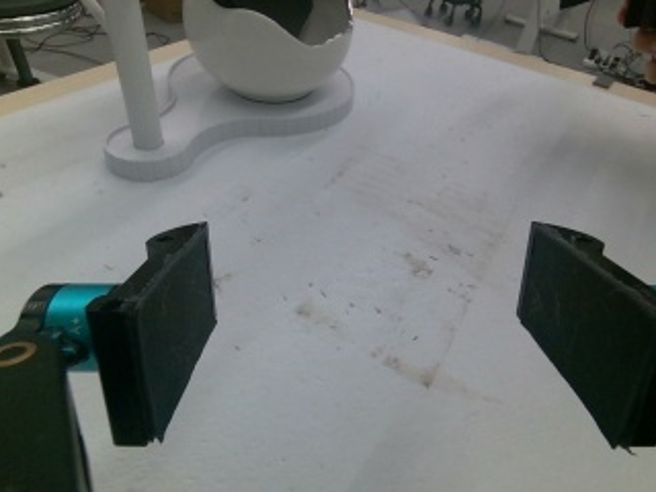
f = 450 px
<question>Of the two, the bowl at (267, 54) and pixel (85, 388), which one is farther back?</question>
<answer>the bowl at (267, 54)</answer>
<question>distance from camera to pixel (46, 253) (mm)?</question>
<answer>243 mm</answer>
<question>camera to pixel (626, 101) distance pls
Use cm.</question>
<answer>49.7 cm</answer>
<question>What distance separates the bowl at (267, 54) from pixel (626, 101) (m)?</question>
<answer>0.419 m</answer>
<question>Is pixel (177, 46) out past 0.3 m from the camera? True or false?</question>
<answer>true</answer>
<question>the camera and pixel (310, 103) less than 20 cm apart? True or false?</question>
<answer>false</answer>
